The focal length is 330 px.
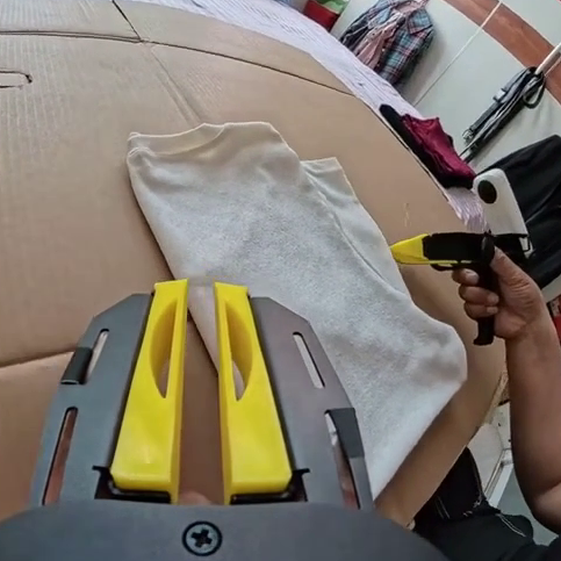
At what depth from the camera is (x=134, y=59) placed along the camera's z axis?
0.42m

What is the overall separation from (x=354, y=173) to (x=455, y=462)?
0.51 m

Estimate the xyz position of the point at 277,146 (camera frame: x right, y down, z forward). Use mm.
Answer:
(1, -163, 389)

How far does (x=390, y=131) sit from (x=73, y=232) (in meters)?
0.99

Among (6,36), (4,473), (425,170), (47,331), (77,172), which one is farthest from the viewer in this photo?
(425,170)

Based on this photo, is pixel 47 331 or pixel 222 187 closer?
pixel 47 331

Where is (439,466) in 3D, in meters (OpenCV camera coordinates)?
(0.213, 0.225, 0.361)

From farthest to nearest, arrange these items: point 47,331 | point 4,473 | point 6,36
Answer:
point 6,36, point 47,331, point 4,473

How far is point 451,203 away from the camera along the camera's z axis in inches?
37.21

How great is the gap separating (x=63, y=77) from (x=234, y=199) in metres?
0.29

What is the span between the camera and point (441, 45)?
1975mm

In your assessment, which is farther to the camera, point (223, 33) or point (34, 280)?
point (223, 33)

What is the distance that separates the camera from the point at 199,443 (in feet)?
0.68

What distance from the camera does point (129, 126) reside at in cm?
33.1

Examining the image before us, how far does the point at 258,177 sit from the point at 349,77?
3.849 ft

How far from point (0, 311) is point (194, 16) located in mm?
914

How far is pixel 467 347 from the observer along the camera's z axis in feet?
1.76

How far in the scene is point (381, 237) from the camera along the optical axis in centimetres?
45.8

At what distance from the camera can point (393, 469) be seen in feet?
0.92

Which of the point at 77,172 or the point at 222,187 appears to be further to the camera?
the point at 222,187

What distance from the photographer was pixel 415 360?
0.37m

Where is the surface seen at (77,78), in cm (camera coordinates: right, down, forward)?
(-25.2, -27.7, 33.0)

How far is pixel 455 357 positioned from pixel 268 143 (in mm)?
352
